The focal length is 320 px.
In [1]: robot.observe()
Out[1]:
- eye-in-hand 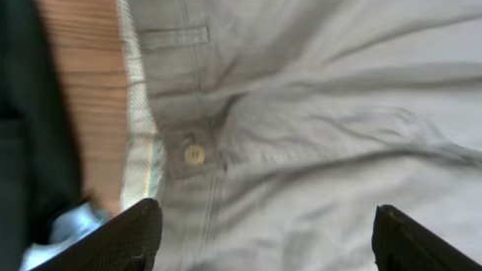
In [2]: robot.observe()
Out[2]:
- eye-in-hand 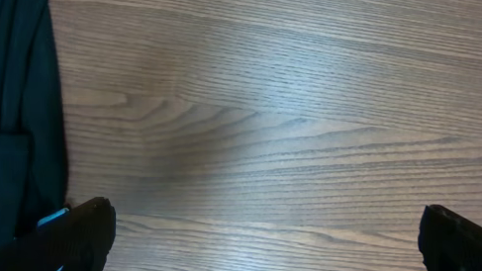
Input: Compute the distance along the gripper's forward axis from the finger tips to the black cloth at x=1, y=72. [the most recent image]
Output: 19.9cm.
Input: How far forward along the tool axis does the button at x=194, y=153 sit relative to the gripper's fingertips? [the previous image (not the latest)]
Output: 14.6cm.
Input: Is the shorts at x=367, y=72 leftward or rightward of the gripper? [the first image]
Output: Right.
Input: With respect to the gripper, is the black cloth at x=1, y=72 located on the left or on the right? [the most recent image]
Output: Left.
